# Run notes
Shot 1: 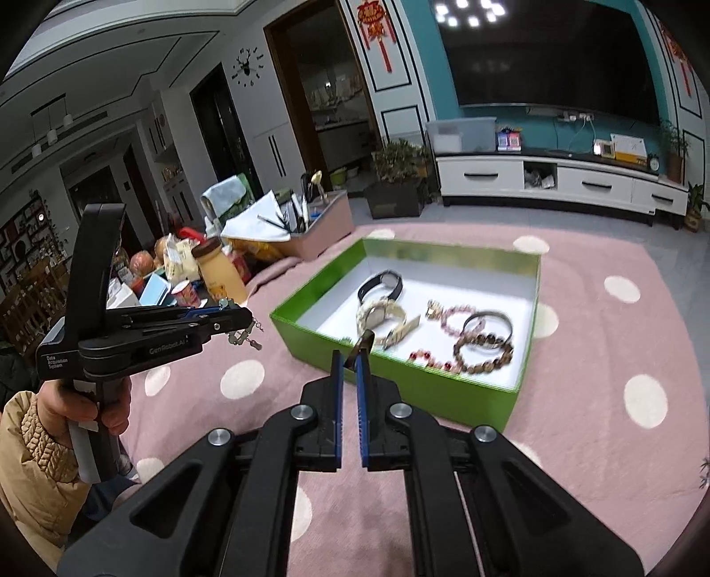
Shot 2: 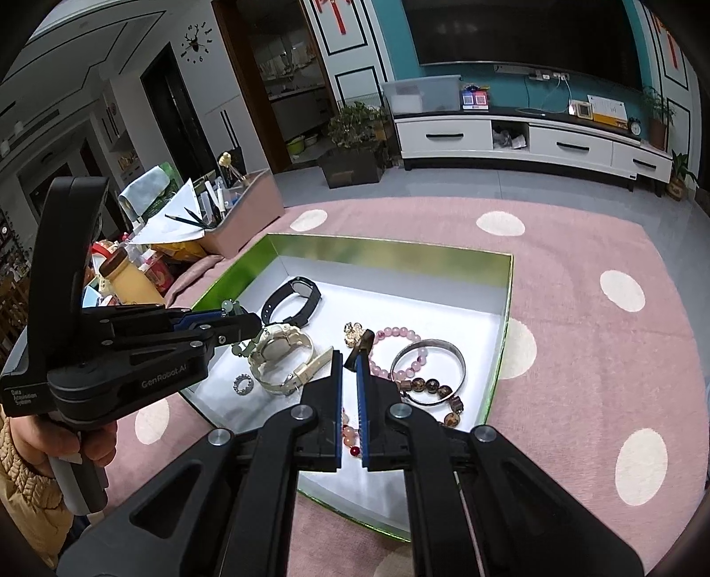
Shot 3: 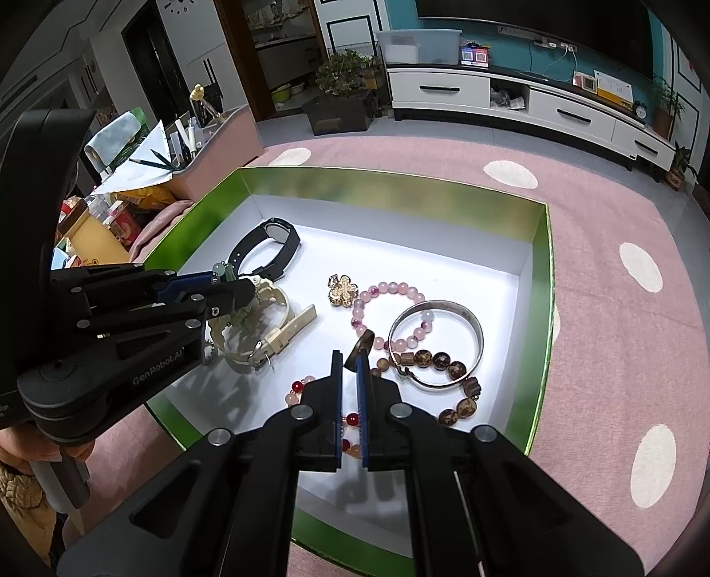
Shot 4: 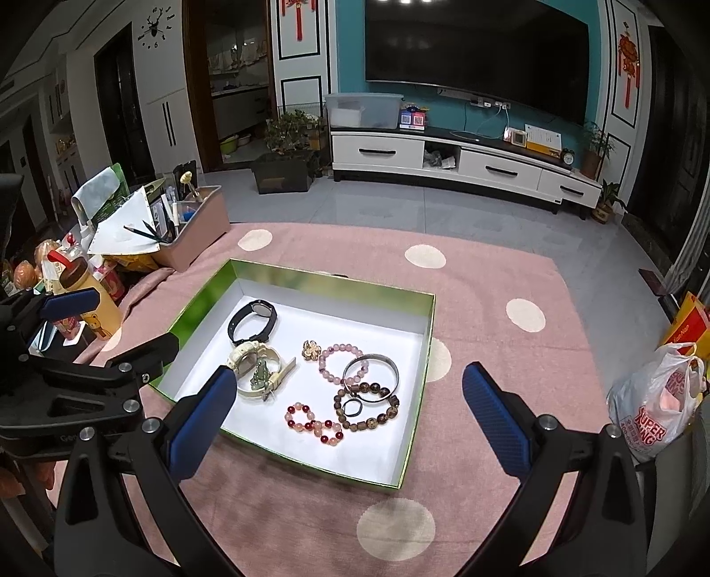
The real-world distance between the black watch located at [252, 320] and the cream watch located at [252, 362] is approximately 8cm.
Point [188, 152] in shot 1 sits 293cm from the camera.
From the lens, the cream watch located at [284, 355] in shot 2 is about 27cm away.
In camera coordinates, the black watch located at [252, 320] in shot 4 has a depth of 36cm.
